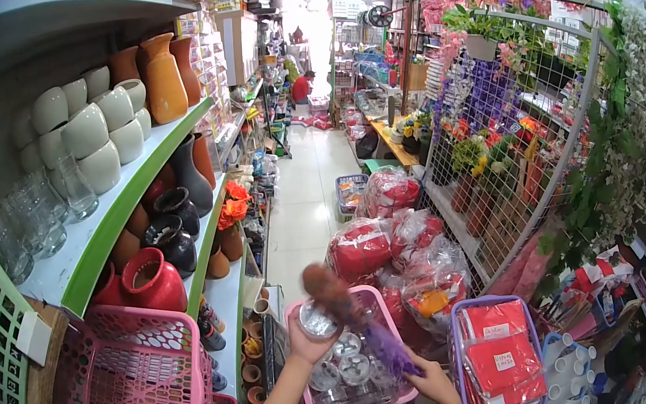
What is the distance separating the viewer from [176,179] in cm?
74.4

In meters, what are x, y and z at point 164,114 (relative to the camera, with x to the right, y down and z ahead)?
(-0.461, -0.253, 0.606)

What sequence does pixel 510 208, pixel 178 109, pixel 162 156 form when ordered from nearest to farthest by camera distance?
pixel 162 156 → pixel 178 109 → pixel 510 208

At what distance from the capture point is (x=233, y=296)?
1.013 m

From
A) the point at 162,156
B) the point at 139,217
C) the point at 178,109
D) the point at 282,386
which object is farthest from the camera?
the point at 178,109

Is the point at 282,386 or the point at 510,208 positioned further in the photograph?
the point at 510,208

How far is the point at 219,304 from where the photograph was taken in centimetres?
99.4

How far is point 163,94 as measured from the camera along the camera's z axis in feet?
1.896

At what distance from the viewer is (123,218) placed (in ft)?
1.096

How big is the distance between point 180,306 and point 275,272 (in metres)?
1.518

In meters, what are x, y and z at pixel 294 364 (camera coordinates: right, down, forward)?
(-0.058, 0.319, 0.428)

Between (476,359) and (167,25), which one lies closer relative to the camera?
(476,359)

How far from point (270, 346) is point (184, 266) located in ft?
2.150

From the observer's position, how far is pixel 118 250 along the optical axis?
1.441 feet

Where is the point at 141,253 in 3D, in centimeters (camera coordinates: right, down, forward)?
(-43.3, 12.1, 48.7)

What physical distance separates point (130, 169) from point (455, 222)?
4.678 ft

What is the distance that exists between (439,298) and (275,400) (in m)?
0.845

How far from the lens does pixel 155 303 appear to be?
0.437 m

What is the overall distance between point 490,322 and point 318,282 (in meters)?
0.634

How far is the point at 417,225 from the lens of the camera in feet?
4.004

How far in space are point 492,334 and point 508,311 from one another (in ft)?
0.320

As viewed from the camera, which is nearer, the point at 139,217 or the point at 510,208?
the point at 139,217

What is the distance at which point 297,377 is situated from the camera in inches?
16.27
